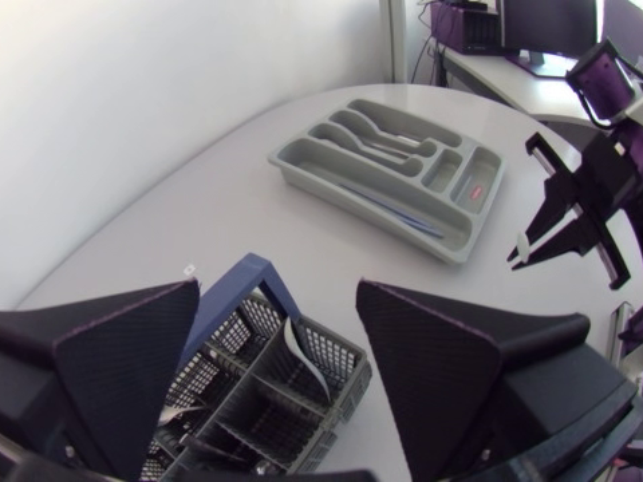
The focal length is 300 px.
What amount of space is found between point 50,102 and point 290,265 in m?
0.512

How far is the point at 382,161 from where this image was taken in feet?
1.742

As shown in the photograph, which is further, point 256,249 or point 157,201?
point 157,201

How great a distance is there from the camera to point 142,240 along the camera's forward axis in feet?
1.586

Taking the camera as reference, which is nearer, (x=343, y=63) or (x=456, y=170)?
(x=456, y=170)

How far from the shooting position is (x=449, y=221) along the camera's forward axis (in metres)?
0.432

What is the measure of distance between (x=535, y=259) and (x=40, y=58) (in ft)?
2.396

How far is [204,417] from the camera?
25.2 centimetres

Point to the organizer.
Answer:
(398, 168)

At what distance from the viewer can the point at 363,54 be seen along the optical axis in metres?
0.998

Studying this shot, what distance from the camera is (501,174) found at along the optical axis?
46.2 centimetres

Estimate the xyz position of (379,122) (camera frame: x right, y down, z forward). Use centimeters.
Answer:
(13.1, -25.1, 61.3)

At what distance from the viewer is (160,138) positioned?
1.834ft

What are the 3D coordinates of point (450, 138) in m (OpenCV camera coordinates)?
(0.257, -0.191, 0.530)

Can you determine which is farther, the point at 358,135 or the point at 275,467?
the point at 358,135

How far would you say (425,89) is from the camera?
759 mm

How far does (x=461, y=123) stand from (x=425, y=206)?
331 mm

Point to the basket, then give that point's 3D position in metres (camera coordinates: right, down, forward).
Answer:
(265, 387), at (-0.041, 0.120, 0.223)

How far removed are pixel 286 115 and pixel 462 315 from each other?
73.9 centimetres
